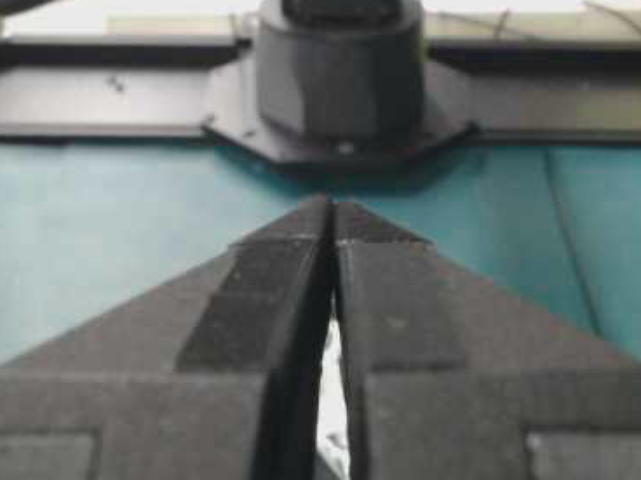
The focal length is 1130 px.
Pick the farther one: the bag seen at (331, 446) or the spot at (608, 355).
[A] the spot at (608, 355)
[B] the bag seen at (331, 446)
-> [B]
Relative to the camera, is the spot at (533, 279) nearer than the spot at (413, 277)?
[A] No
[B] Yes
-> [A]
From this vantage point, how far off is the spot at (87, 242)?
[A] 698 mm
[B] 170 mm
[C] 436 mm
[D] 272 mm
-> [A]
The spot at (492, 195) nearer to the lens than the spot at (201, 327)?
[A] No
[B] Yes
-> [A]
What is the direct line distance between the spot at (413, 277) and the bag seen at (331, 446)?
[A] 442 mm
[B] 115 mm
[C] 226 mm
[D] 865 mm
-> [A]
